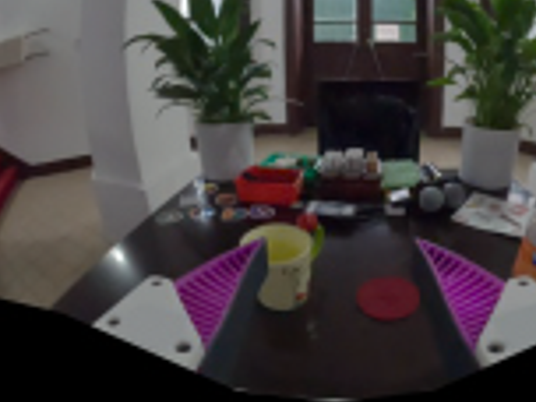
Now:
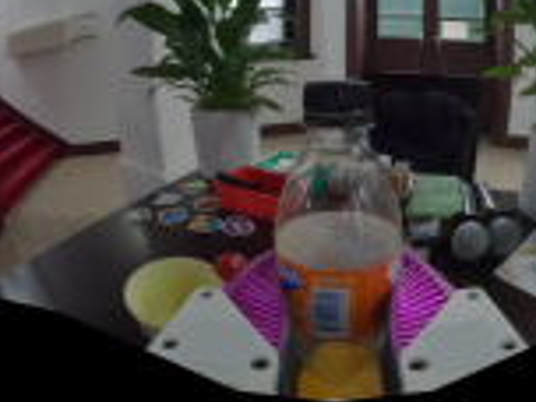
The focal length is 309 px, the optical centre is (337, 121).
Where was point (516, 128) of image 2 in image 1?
[449, 121]
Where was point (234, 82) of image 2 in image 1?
[234, 100]
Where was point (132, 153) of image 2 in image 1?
[105, 167]
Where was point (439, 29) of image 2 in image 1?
[372, 33]
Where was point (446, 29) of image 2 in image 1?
[379, 32]
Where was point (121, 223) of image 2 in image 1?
[161, 225]
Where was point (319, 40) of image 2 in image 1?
[258, 47]
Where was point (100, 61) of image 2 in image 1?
[53, 78]
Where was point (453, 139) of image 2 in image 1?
[400, 133]
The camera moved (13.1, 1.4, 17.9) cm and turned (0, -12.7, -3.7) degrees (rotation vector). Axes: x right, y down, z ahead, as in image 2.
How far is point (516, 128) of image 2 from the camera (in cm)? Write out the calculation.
In image 1: (449, 121)
Lens distortion: too large to triangulate
Depth by eye ≈ 296.2 cm
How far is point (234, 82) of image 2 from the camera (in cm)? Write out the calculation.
In image 1: (234, 100)
Lens distortion: small
With the camera's turn undone = (234, 100) rotated by (0, 12.7, 3.7) degrees = (307, 97)
Parallax in x = 307 - 234 = 73 px
Pixels from centre = 307 - 337 = -30 px
Depth = (focal length × move right - pixels from centre × move ahead) / parallax = (309 × 13.1 - (-30) × 17.9) / 73 = (4047.9 - (-537)) / 73 = 4584.9 / 73 = 62.8 cm
